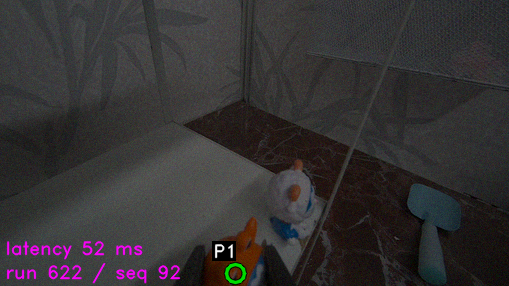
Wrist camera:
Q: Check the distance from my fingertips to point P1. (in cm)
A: roughly 2.2 centimetres
